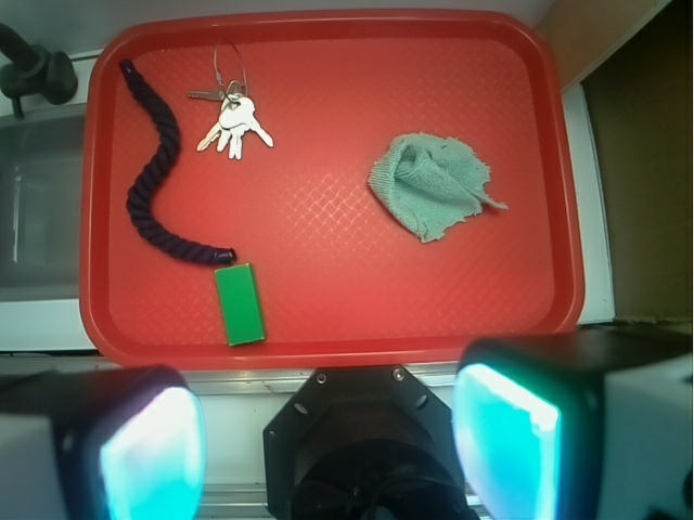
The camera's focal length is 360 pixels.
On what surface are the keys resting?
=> A red textured tray
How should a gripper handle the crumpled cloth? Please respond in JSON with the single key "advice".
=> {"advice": "Pinch a raised fold of the fabric gently and lift slowly, so that the frayed edges do not snag."}
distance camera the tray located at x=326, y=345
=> Somewhere near 0.294 m.
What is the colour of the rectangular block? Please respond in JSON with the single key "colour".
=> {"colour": "green"}
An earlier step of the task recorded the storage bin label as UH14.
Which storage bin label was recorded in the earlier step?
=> UH14
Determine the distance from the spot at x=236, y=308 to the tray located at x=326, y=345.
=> Just about 0.079 m.
